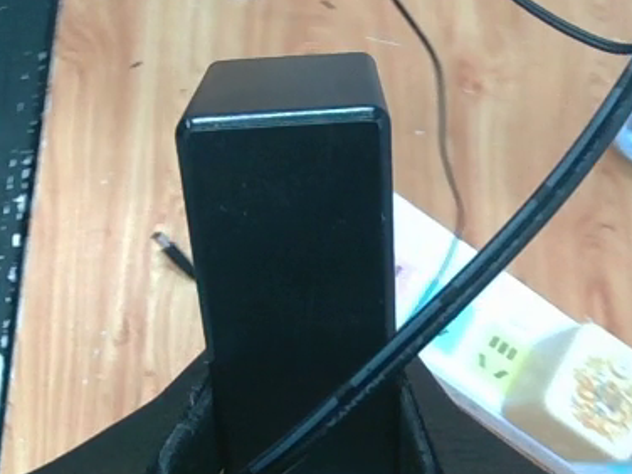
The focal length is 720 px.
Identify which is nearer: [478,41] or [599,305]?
[599,305]

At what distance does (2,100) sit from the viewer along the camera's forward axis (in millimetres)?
447

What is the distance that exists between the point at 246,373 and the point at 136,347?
1.034 ft

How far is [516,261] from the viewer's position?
1.548 feet

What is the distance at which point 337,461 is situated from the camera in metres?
0.123

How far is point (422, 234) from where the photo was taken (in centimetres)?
43.2

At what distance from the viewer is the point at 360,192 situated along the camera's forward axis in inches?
4.03

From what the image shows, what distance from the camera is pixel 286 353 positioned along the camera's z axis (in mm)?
114

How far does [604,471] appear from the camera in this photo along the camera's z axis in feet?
1.329

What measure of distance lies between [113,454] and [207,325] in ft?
0.092

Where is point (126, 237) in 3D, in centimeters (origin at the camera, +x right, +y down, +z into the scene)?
(-11.2, 0.1, 43.4)

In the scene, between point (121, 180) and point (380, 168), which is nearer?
point (380, 168)

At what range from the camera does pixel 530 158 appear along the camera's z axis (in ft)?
1.629

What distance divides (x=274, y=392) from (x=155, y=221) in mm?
336

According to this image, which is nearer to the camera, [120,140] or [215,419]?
[215,419]

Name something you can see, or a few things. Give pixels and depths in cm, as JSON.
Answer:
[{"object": "black plug", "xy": [286, 237], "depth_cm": 10.6}]

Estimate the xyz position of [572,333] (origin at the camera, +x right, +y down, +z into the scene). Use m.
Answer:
(0.135, 0.051, 0.374)

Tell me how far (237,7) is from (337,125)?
1.389 feet
